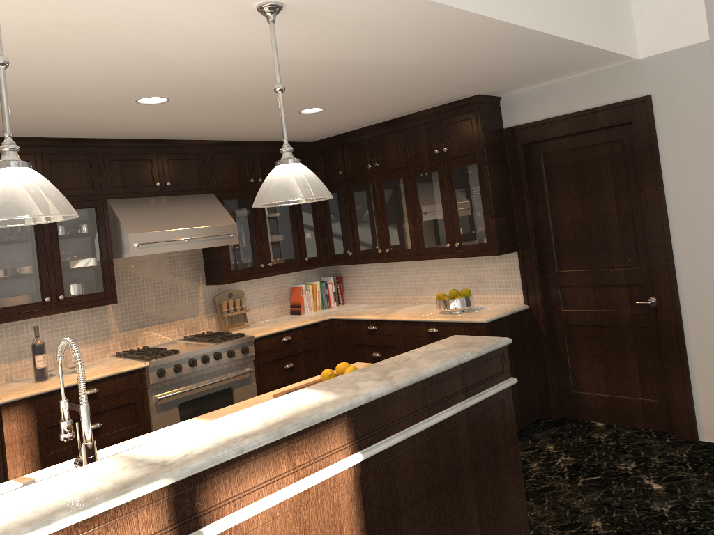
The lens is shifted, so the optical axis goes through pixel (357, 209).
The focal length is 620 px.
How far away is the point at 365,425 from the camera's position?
218 centimetres

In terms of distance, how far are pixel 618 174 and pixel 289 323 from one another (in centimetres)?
299

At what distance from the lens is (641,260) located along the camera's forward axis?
4356mm

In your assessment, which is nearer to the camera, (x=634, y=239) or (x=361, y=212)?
(x=634, y=239)

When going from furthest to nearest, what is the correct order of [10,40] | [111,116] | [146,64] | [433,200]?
[433,200]
[111,116]
[146,64]
[10,40]

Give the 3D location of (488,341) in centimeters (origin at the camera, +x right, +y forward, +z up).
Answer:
(60, 280, -60)

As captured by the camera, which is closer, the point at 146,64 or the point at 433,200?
the point at 146,64

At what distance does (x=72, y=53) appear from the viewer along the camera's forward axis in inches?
106

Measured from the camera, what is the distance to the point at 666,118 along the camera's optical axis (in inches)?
162

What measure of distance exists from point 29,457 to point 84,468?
255cm

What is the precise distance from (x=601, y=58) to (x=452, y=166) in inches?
55.3

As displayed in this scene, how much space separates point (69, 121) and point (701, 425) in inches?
181

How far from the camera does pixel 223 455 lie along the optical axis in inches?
68.9

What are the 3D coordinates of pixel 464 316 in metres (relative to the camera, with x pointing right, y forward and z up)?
(0.82, 4.70, -0.82)

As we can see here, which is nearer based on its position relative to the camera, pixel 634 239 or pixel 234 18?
pixel 234 18

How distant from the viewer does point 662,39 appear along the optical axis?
13.4ft

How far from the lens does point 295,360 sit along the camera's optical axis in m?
5.36

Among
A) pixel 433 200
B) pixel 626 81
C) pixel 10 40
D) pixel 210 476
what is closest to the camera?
pixel 210 476

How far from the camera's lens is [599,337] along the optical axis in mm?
4620

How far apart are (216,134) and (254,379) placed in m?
2.03

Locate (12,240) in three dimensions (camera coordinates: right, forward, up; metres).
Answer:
(-2.34, 4.18, -0.21)

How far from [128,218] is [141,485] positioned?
3.27m

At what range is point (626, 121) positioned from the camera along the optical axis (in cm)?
429
